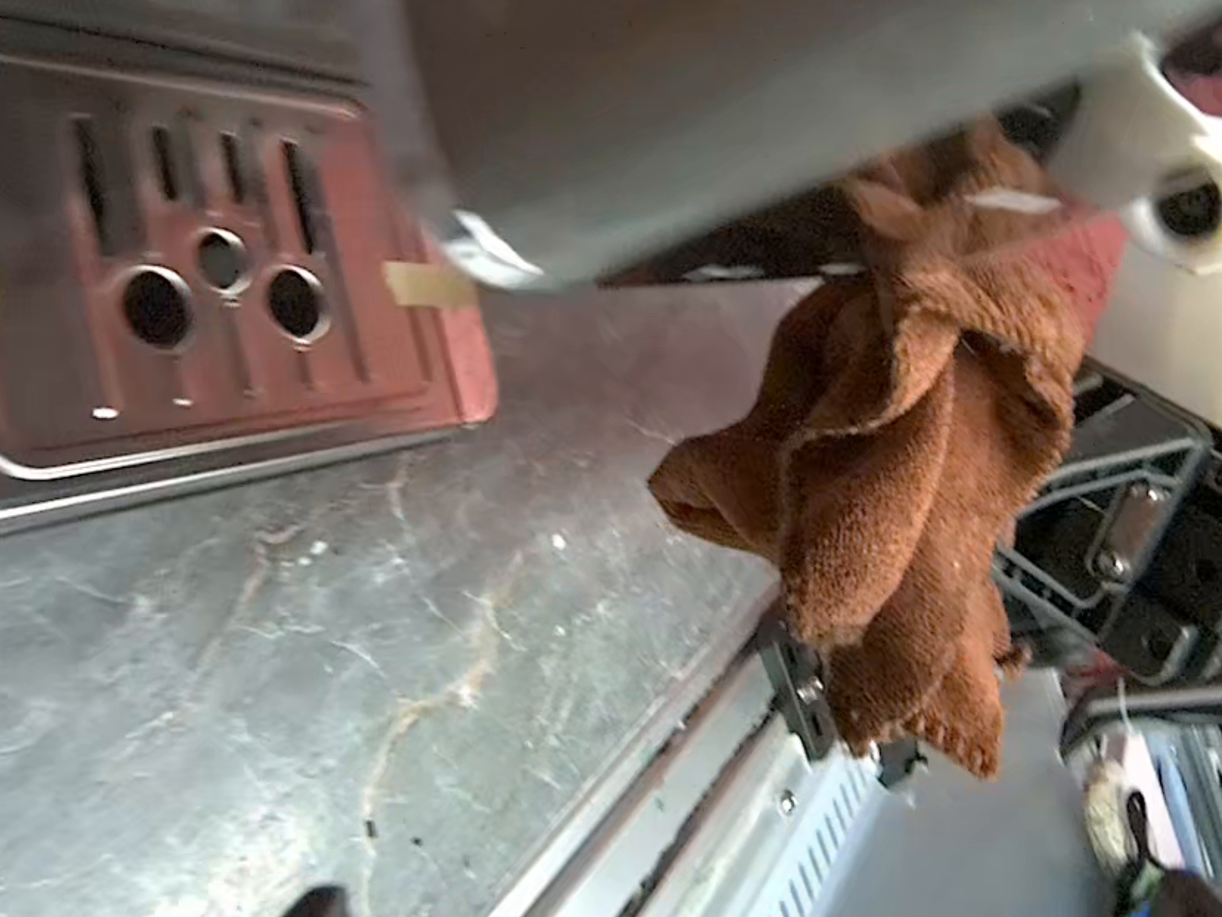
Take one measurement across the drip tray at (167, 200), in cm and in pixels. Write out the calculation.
True size: about 10.2 cm
Opposite edges: (83, 32), (165, 492)
Apparent size = sqrt((165 - 83)^2 + (492 - 32)^2) = 467 px
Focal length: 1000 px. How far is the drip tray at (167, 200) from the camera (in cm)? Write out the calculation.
Distance = focal length * true size / apparent size = 1000 * 10.2 / 467 = 21.8 cm
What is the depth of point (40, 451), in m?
0.201
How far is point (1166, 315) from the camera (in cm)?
29.0
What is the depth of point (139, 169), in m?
0.234
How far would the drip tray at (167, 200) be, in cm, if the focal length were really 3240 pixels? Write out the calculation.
Distance = focal length * true size / apparent size = 3240 * 10.2 / 467 = 70.8 cm
